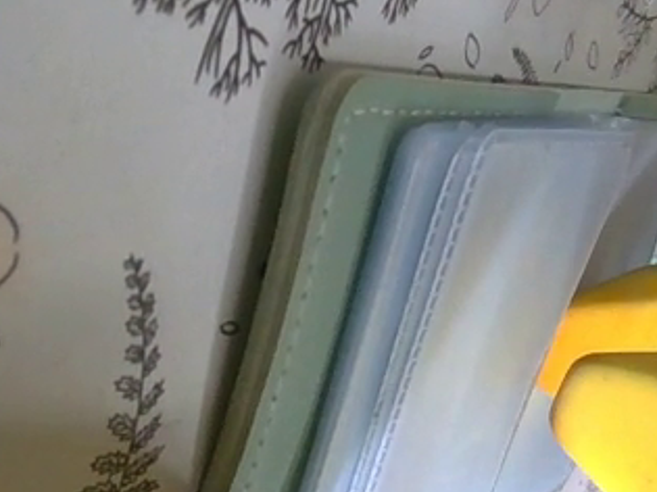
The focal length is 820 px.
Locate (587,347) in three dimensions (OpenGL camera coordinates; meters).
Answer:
(0.049, -0.020, -0.164)

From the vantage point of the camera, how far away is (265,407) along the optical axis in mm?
87

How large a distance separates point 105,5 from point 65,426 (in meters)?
0.04

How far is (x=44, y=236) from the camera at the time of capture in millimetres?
58

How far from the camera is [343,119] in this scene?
0.08 m

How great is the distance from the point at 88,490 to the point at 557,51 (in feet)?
0.32

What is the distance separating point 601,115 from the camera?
0.491 feet

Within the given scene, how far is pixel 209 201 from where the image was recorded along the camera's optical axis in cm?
7.3

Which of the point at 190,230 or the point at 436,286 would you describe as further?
the point at 436,286

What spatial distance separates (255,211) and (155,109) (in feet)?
0.06

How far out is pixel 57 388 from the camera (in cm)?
6.5

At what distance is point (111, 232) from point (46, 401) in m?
0.01

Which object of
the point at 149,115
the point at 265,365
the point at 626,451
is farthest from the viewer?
the point at 626,451

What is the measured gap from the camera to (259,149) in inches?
3.01

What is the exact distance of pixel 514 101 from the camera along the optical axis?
11.2cm

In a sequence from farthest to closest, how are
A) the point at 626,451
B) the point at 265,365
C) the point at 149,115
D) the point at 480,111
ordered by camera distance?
the point at 626,451 → the point at 480,111 → the point at 265,365 → the point at 149,115

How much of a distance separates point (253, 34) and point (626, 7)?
0.333ft

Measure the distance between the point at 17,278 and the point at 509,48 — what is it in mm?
81

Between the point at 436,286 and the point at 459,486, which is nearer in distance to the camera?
the point at 436,286

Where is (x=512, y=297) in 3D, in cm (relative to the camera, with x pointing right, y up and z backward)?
(2.8, -0.8, -13.2)

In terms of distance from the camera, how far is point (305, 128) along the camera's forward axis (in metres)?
0.08

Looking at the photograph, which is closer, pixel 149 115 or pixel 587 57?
pixel 149 115

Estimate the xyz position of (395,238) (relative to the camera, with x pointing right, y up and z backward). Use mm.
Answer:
(7, 1, -92)
